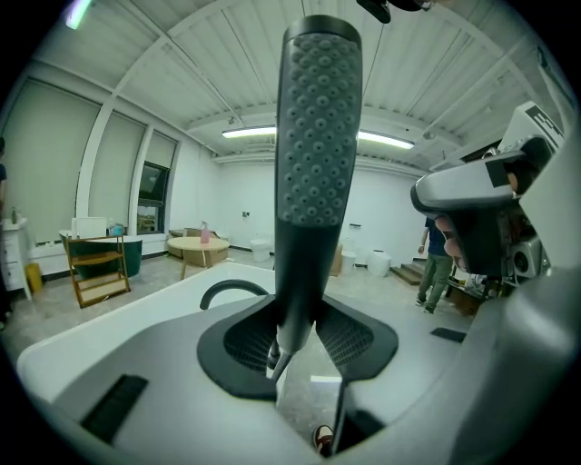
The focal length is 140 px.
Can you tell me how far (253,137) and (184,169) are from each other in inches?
68.17

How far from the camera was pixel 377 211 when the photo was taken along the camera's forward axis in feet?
10.008

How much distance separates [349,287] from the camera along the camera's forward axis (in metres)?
2.076

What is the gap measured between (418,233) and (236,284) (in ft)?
14.212

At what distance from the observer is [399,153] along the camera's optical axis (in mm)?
2446

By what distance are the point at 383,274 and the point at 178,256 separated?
4251mm

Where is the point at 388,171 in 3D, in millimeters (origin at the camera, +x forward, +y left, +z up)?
(2821, -2374, 1493)

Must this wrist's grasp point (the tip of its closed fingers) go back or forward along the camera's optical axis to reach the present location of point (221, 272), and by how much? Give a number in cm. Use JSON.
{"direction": "forward", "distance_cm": 93.7}

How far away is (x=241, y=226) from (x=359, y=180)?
3.306m

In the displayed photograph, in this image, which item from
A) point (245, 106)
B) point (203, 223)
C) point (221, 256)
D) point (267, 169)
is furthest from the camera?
point (267, 169)

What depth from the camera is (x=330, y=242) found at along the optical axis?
0.062 meters

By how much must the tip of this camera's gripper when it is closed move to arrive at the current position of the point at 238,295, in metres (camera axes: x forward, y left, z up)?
(0.938, 0.459, -0.481)

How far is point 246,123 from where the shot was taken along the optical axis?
87.36 inches

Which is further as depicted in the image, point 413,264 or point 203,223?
point 413,264

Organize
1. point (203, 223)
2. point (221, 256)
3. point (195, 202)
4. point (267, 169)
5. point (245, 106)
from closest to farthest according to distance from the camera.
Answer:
point (203, 223) → point (245, 106) → point (221, 256) → point (195, 202) → point (267, 169)

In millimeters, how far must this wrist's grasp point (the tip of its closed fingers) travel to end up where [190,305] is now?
959

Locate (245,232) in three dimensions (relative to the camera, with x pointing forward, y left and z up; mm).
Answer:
(3629, 1270, -32)

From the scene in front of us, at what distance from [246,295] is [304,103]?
1214 millimetres

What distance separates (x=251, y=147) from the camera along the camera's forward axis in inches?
122.19

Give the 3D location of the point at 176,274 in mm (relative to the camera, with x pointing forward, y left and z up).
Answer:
(1713, 1791, -666)

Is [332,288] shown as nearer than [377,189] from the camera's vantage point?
Yes

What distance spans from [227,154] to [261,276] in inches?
152.47

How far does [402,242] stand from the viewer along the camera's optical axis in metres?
2.996

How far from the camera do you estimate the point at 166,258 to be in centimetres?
214.5

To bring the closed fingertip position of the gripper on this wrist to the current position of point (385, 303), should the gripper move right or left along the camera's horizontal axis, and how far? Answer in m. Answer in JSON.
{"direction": "right", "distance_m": 1.284}

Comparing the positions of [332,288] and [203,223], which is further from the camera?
[332,288]

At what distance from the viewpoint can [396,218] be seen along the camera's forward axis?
2981 mm
